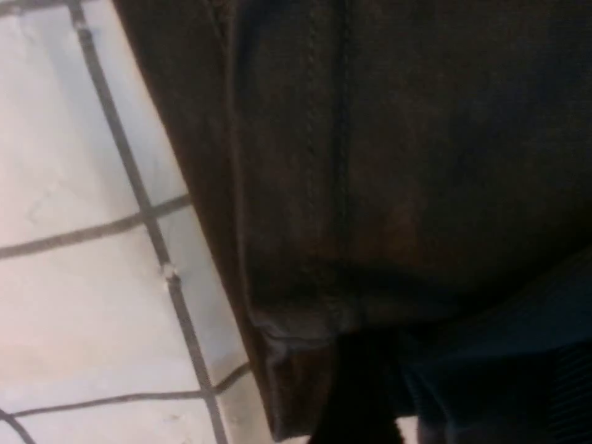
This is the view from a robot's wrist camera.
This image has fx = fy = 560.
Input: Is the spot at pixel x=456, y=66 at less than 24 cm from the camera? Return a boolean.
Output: true
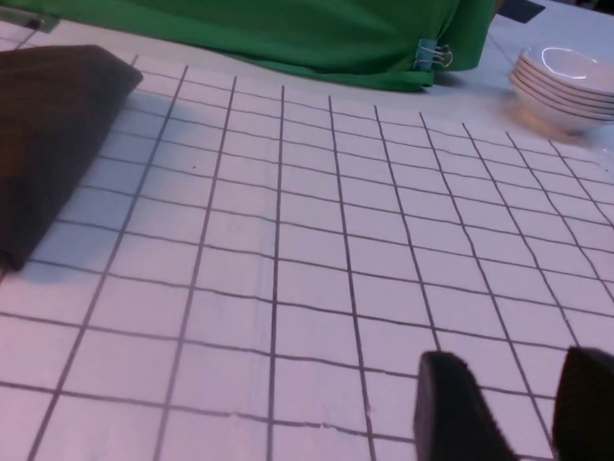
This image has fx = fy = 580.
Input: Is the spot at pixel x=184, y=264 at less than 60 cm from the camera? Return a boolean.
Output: true
